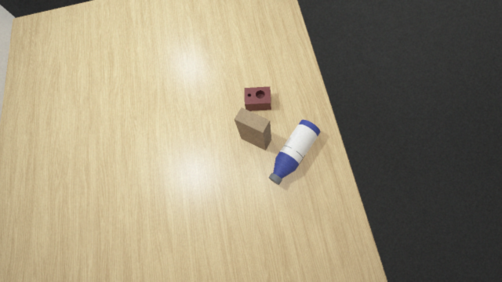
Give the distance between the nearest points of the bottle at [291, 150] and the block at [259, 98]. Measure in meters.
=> about 0.09 m
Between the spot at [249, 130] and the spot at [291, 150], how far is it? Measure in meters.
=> about 0.11 m
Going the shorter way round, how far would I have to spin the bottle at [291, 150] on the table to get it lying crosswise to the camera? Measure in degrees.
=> about 55 deg
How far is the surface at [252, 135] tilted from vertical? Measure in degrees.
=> about 0 deg
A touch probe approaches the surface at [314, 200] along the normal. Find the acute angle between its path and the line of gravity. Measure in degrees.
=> about 0 deg
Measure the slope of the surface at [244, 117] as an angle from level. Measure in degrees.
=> about 1 deg
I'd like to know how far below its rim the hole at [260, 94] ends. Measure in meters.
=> about 0.02 m
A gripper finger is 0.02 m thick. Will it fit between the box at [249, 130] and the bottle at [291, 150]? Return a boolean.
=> true
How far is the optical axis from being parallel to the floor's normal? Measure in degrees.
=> about 20 deg
